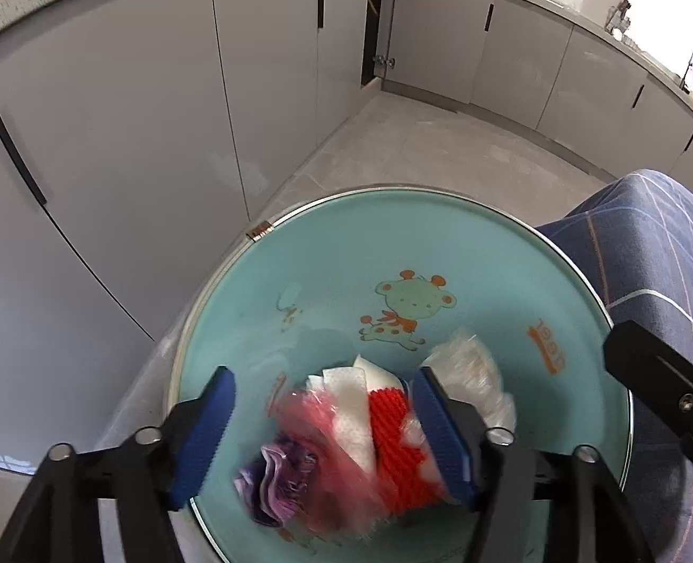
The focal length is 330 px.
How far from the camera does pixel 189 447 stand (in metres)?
0.068

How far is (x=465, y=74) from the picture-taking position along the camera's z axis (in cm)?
129.7

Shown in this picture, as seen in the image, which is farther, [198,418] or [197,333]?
[197,333]

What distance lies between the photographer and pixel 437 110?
1.483m

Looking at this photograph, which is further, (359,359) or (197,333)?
(359,359)

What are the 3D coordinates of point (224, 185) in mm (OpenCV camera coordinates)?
(-263, -212, 662)

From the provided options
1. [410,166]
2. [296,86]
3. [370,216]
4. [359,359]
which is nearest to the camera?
[370,216]

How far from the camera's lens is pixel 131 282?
1.602 ft

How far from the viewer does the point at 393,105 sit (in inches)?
57.65

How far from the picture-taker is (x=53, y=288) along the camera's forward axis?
0.320 metres

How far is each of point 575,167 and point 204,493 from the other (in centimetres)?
198.2

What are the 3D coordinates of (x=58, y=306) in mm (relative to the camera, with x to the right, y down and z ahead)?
(-416, 33, 338)

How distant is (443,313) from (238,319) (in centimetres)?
16.3

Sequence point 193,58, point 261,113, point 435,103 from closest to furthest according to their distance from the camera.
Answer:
point 193,58, point 261,113, point 435,103

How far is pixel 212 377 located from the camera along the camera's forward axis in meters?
0.095

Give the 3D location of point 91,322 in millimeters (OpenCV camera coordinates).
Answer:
(-417, 65, 415)

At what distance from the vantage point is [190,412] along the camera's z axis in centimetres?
7.9

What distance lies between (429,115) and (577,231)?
4.820 ft

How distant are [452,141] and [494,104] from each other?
39.8 cm

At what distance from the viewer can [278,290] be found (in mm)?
182

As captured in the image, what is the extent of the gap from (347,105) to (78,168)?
1.072 m

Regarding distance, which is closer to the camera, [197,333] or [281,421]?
[197,333]
